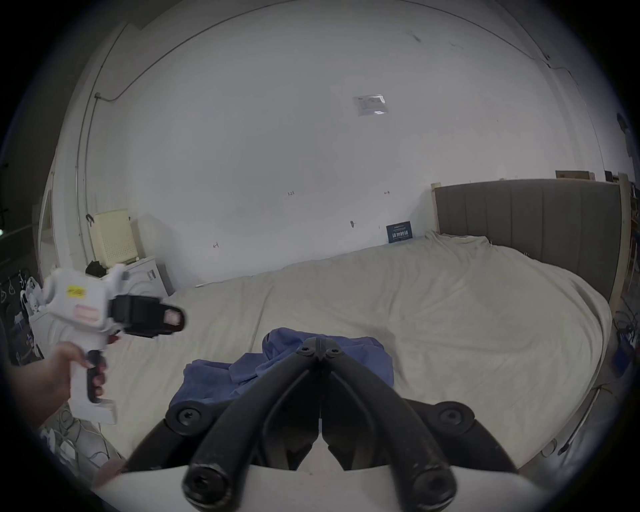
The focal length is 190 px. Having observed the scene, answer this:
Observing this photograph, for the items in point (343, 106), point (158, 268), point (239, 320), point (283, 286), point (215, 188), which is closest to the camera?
point (239, 320)

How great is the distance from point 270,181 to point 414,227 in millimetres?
1016

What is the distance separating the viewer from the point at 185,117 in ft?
3.29

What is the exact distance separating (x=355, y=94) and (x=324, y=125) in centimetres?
34.5

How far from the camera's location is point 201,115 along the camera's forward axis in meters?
1.01

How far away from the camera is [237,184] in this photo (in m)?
1.15

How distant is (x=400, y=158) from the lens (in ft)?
3.57

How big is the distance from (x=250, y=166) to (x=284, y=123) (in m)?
0.36

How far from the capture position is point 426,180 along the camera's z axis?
111.2 centimetres

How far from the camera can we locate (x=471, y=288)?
17.08 inches

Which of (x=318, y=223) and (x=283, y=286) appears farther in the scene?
(x=318, y=223)

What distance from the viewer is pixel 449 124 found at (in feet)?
3.24

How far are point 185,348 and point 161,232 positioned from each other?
1298 mm

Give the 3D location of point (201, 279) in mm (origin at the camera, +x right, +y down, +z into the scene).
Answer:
(-952, 183, 1329)

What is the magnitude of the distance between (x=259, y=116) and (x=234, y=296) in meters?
1.17

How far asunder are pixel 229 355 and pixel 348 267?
0.64 m

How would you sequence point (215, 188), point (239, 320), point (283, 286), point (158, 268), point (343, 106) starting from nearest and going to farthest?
point (239, 320) < point (283, 286) < point (343, 106) < point (215, 188) < point (158, 268)

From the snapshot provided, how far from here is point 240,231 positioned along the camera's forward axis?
1230 mm

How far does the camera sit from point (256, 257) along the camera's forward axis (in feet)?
4.17

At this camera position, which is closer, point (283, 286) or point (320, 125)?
point (283, 286)

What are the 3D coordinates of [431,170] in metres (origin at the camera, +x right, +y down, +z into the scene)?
(0.782, -0.604, 1.093)

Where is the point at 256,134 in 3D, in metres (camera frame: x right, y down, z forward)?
(-0.426, -0.825, 1.067)

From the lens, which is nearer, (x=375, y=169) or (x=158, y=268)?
(x=375, y=169)
